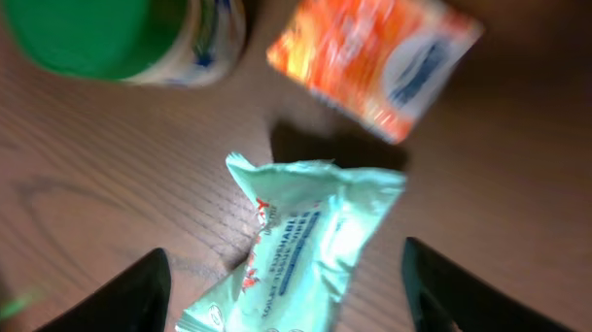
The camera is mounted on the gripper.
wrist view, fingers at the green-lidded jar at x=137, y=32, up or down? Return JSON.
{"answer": "up"}
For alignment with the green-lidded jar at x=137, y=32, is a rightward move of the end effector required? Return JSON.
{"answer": false}
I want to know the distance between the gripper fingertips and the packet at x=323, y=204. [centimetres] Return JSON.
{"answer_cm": 5.5}
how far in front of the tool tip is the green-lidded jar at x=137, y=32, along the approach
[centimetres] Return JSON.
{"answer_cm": 3.1}
